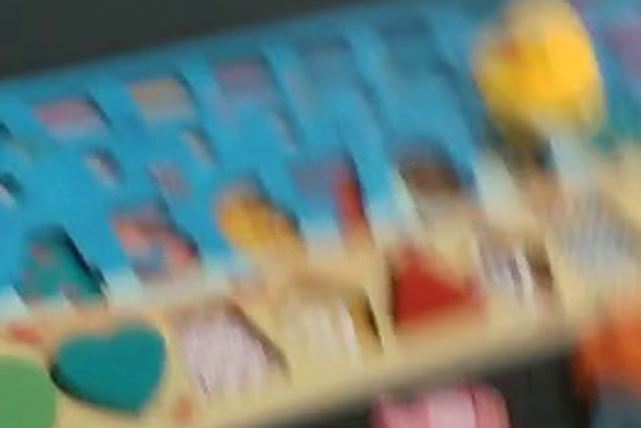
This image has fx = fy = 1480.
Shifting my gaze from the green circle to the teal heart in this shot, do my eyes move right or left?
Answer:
right
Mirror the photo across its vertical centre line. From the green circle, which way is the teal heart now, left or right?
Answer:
left
